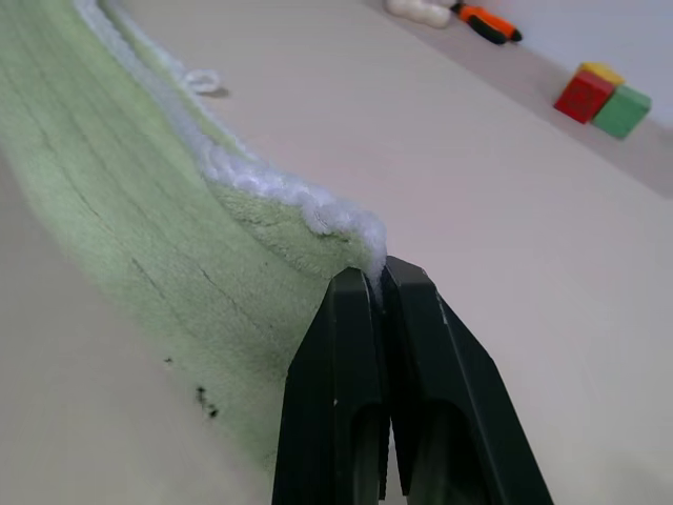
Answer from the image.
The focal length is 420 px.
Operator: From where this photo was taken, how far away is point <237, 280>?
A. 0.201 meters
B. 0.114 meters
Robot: B
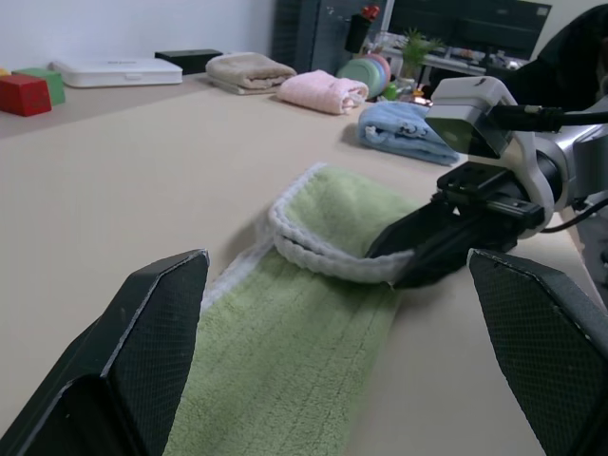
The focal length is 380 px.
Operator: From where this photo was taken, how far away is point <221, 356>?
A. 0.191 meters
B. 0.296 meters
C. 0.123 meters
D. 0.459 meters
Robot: A
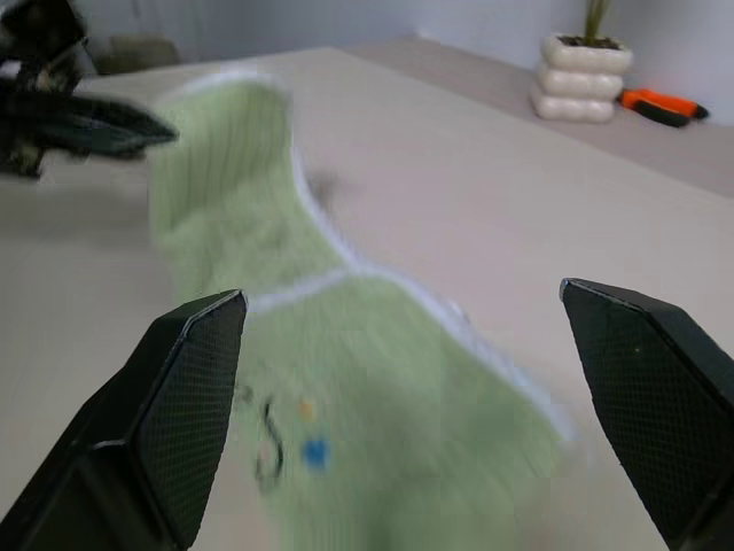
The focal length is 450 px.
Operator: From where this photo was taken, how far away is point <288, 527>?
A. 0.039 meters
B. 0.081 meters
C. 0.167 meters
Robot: C
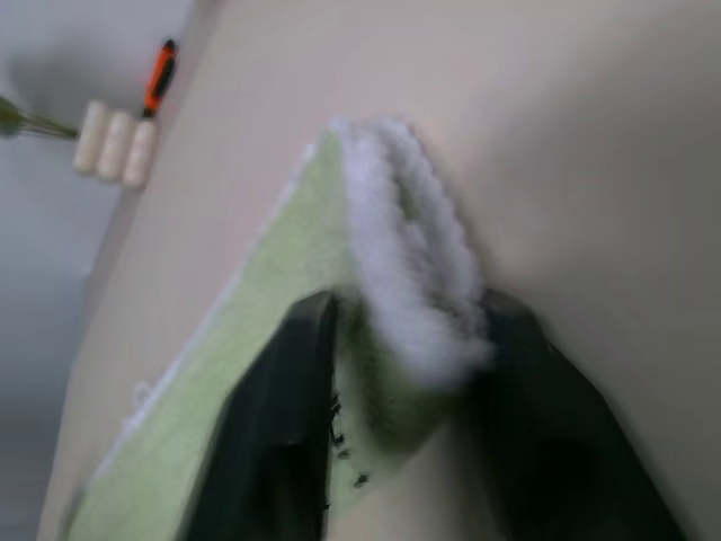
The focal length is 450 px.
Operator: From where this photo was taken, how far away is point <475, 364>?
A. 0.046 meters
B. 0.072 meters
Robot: B
